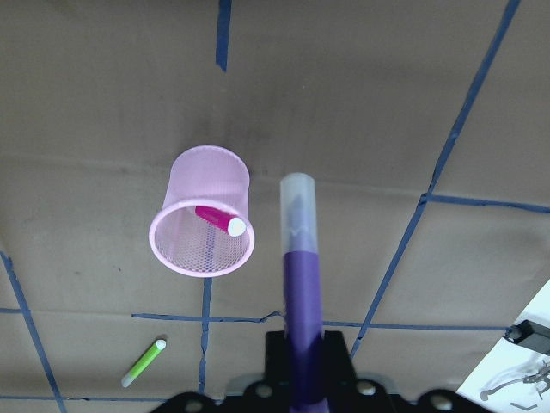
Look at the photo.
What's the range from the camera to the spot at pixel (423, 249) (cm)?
50.6

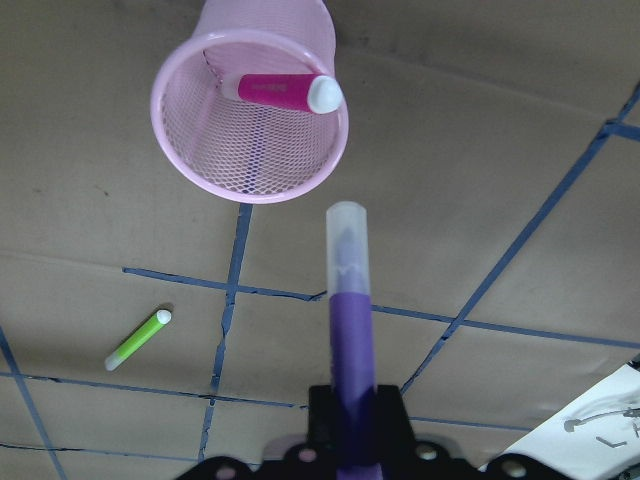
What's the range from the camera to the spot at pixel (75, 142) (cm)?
33.0

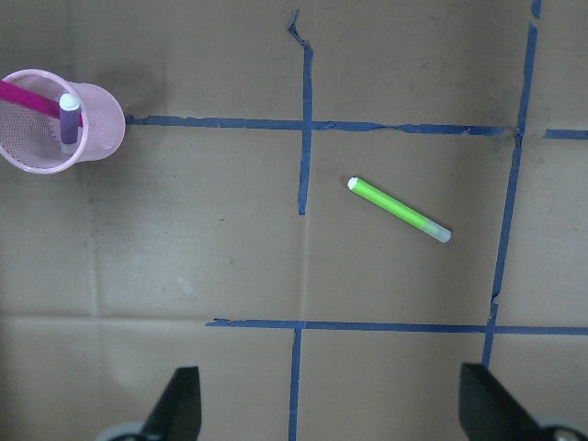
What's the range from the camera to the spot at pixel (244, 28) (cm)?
44.7

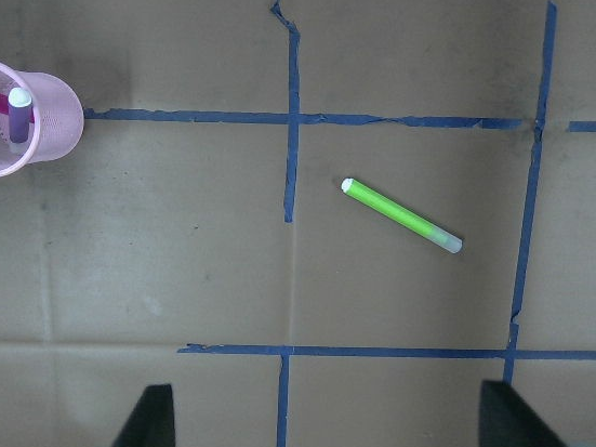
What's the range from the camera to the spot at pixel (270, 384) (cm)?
53.7

